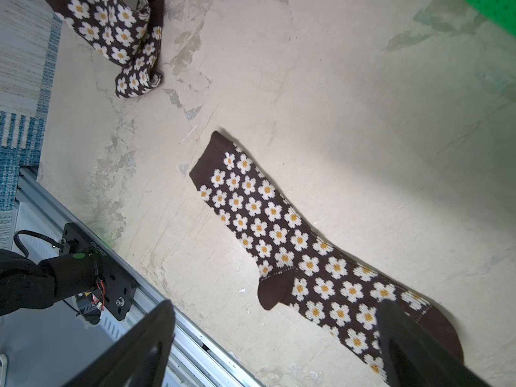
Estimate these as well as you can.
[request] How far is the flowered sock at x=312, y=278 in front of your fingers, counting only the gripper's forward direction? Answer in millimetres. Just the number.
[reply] 108
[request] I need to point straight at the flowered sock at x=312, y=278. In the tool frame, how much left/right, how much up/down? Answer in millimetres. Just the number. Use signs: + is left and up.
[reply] (-39, -94)
